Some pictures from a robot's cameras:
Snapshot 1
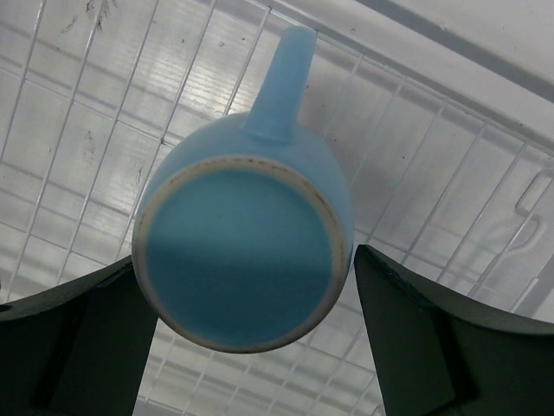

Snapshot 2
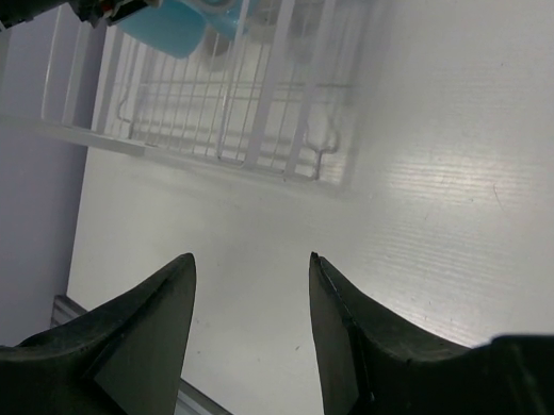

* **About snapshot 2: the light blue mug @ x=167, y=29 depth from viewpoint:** 486 millimeters.
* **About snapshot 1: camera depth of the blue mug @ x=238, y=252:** 91 millimeters.
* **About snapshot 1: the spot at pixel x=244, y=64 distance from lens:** 218 millimeters.
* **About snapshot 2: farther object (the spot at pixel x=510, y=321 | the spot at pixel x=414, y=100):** The spot at pixel x=414, y=100.
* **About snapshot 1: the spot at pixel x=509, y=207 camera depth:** 240 millimeters.
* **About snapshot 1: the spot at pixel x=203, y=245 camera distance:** 91 millimeters.
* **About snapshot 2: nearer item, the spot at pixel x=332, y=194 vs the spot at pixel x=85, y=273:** The spot at pixel x=332, y=194.
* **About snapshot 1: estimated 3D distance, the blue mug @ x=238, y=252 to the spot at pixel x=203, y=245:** 9 millimeters.
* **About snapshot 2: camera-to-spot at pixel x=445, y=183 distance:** 352 millimeters.
